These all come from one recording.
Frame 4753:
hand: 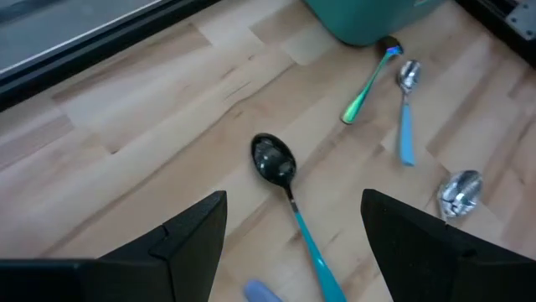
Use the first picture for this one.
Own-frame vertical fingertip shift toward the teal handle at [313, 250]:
down
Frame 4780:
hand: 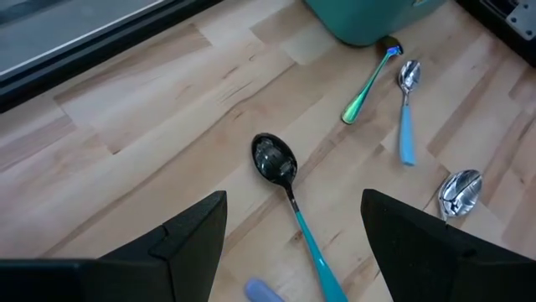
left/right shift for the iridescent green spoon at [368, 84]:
right 11.3cm
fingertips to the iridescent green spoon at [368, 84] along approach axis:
25.5cm
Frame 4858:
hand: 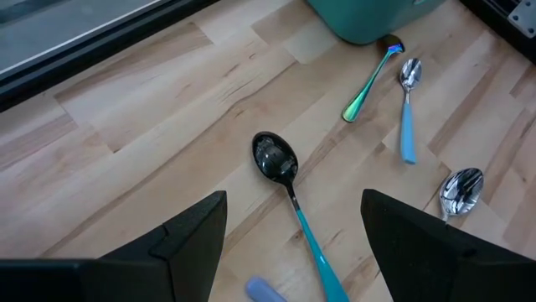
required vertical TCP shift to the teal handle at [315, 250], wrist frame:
down 12.0cm
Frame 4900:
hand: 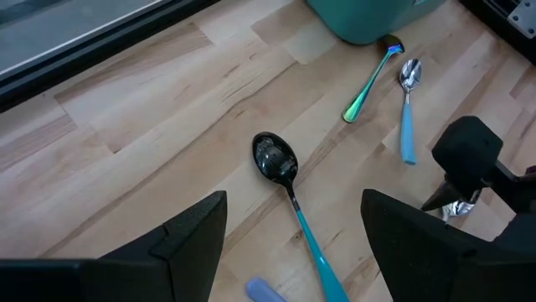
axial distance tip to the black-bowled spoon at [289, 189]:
14.4cm
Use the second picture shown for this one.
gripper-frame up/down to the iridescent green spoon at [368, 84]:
up 2.1cm
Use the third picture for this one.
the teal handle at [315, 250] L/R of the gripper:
right
